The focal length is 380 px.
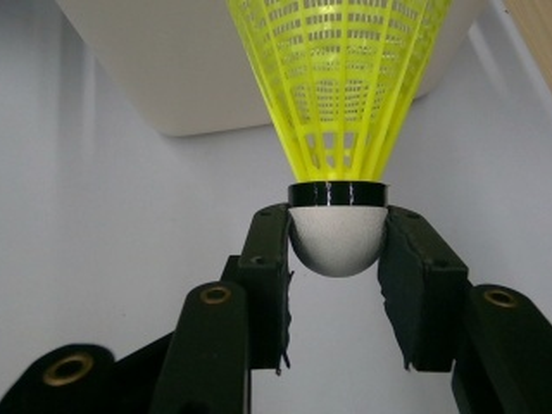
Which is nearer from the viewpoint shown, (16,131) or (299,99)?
(299,99)

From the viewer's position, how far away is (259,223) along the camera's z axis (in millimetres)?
92

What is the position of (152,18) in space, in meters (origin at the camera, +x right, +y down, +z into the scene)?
(-0.060, -0.092, 0.185)

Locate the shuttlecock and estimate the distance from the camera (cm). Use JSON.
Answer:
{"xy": [338, 104], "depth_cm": 8.4}

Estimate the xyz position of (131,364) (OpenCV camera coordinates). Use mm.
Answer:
(-23, 26, 63)

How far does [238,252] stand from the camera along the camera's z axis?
272mm

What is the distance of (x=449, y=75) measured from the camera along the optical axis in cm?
32.1

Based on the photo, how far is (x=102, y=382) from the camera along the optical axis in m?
0.054

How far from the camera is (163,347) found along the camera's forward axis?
0.067 m

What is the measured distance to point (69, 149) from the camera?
12.11 inches

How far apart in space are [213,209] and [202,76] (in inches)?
3.83

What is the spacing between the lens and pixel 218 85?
244 millimetres

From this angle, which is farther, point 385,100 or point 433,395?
point 433,395

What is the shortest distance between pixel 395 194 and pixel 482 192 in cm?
6.8

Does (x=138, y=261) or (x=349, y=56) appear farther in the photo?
(x=138, y=261)

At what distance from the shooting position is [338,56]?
0.081 metres

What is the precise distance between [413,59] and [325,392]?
217mm
